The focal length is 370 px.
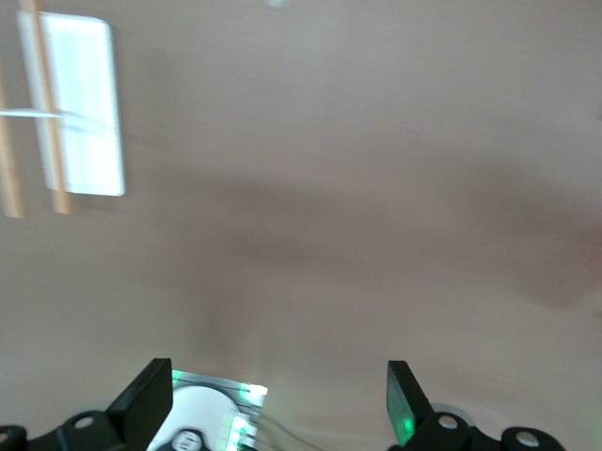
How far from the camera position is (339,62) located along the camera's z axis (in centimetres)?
50.6

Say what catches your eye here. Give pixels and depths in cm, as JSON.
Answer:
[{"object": "white tray", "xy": [85, 104], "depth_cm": 51.6}]

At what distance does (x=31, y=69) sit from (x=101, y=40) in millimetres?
111

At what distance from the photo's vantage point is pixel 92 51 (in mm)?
493

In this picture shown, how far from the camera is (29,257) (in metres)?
0.60

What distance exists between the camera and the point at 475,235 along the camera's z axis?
596 millimetres

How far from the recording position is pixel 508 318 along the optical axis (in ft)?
2.14

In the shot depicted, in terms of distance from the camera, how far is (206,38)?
1.620 feet

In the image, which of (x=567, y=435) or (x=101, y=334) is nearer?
(x=101, y=334)

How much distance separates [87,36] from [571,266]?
0.82 m

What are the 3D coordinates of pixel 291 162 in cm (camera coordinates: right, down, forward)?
(-1.9, -10.2, 55.2)

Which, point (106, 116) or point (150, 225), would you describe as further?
point (150, 225)

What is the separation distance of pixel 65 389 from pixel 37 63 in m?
0.59

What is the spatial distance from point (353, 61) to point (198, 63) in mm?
215

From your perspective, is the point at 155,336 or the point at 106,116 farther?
the point at 155,336

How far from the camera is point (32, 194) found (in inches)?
22.24

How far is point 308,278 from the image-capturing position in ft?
2.03

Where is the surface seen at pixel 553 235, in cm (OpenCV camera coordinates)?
(41.3, 1.0, 59.7)
